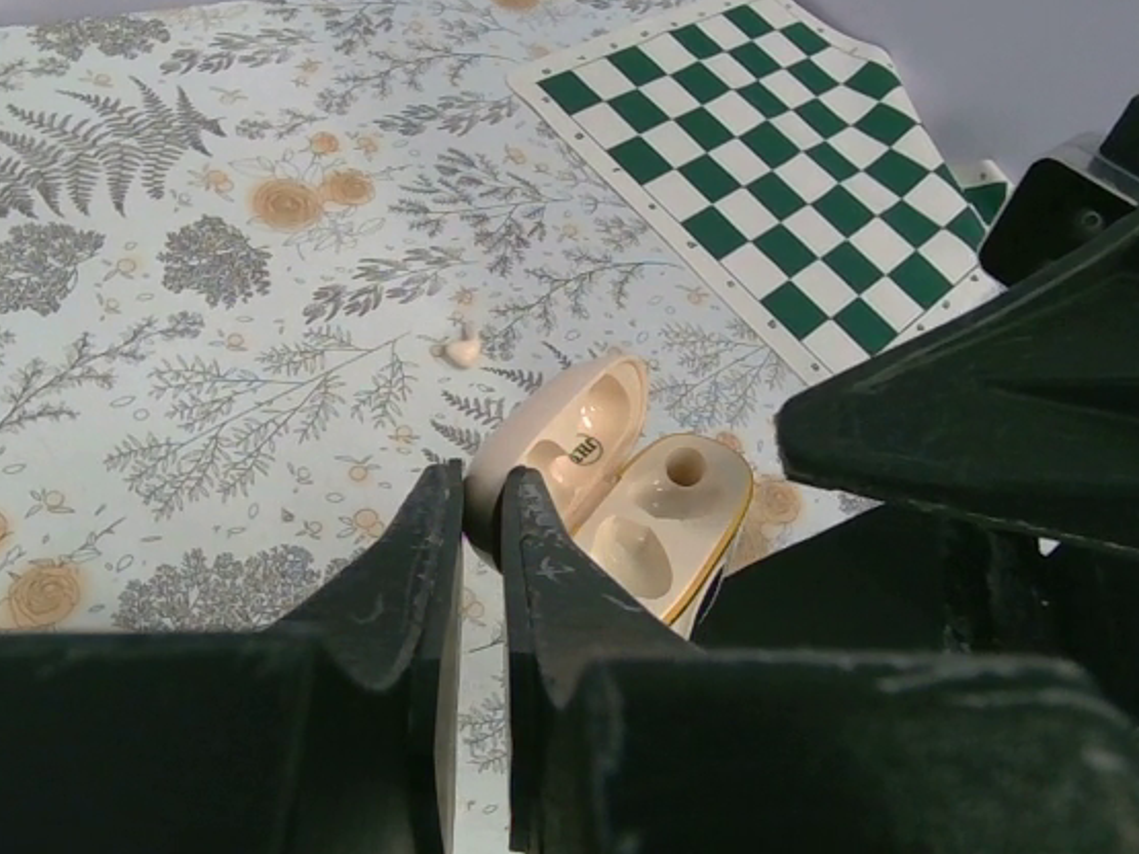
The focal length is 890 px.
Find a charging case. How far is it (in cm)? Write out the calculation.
Location: (655, 501)
Endpoints: (510, 418), (736, 535)
Span in the image = √((736 - 510)² + (535 - 418)²) = 254 px
Actual span ≈ 4.5 cm
Depth = focal length · actual span / span in the image = 890 · 4.5 / 254 = 15.8 cm
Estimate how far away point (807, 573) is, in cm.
18.8
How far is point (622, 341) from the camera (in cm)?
52.7
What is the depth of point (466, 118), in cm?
59.7
